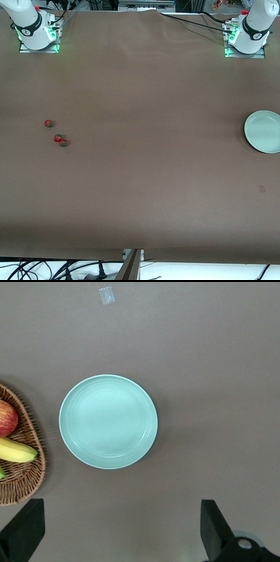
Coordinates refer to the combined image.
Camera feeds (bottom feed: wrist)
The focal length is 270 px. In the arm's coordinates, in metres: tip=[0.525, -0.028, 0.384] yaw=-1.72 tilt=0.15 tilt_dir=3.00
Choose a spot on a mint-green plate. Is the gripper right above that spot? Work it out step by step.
Mint-green plate: at (109, 422)
Where the gripper would land: (134, 391)
Gap right in the picture ≈ -0.055 m
Gap up in the picture ≈ -0.065 m
Picture right, in the arm's axes = (cos(yaw), sin(yaw)) = (cos(-1.72), sin(-1.72)) = (-0.149, -0.989)
Picture up, in the arm's axes = (-sin(yaw), cos(yaw)) = (0.989, -0.149)
Move = gap right × picture right + gap up × picture up = -0.055 × (-0.149, -0.989) + (-0.065) × (0.989, -0.149) = (-0.056, 0.064) m
Goal = tip + move = (0.525, -0.028) + (-0.056, 0.064) = (0.469, 0.036) m
Length of the move = √((-0.056)² + 0.064²) = 0.085 m
Lined up (within 0.02 m)? 0.085 ≥ 0.02, so no
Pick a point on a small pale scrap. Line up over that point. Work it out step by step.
Small pale scrap: at (107, 296)
Where the gripper would land: (134, 391)
Gap right in the picture ≈ -0.047 m
Gap up in the picture ≈ 0.184 m
Picture right, in the arm's axes = (cos(yaw), sin(yaw)) = (cos(-1.72), sin(-1.72)) = (-0.149, -0.989)
Picture up, in the arm's axes = (-sin(yaw), cos(yaw)) = (0.989, -0.149)
Move = gap right × picture right + gap up × picture up = -0.047 × (-0.149, -0.989) + 0.184 × (0.989, -0.149) = (0.189, 0.019) m
Goal = tip + move = (0.525, -0.028) + (0.189, 0.019) = (0.714, -0.009) m
Length of the move = √(0.189² + 0.019²) = 0.190 m
Lined up before the move (within 0.02 m)? 0.190 ≥ 0.02, so no
